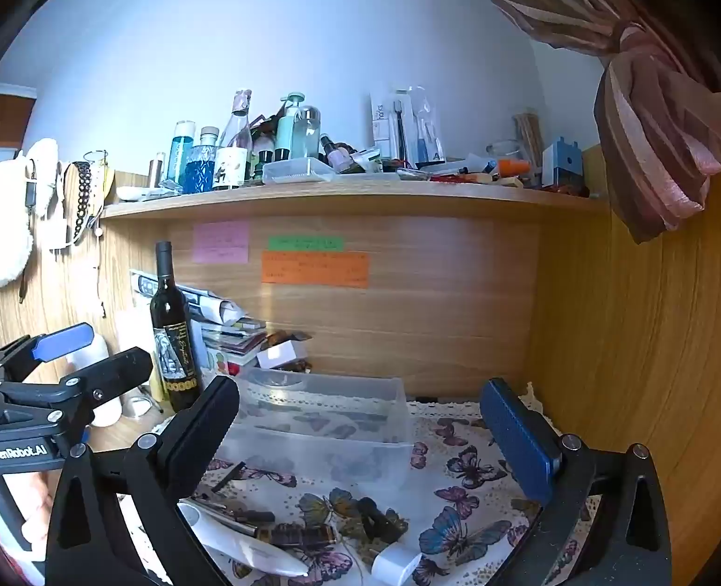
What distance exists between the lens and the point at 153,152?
0.532 meters

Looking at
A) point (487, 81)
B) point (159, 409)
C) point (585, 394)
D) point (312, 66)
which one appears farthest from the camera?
point (312, 66)

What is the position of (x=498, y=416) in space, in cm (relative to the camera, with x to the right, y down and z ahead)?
(4.9, 4.3, 8.7)

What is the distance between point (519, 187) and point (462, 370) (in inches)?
14.09

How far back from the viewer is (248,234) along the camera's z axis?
519mm

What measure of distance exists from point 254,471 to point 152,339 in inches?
12.49

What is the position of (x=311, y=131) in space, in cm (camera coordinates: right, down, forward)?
(-7.3, -24.0, 37.8)

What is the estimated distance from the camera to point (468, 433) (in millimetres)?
380

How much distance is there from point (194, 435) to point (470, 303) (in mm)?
484

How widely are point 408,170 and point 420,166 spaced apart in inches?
2.97

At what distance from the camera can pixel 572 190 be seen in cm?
24.7

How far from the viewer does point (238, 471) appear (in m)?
0.286

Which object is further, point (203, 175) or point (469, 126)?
point (469, 126)

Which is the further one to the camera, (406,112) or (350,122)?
(350,122)

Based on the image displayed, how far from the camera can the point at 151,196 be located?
33.0 cm

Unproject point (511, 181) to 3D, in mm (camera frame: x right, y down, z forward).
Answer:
(158, -118, 258)

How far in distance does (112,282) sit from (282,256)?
1.141ft

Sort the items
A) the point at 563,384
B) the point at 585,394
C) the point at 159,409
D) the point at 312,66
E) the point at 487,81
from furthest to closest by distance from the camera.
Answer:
the point at 312,66, the point at 487,81, the point at 159,409, the point at 563,384, the point at 585,394

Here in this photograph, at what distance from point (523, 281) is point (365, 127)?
0.403 meters

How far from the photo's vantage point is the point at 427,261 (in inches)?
19.09

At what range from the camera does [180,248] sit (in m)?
0.546

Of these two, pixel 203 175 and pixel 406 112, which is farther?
pixel 406 112

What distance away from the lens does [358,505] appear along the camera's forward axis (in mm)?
253
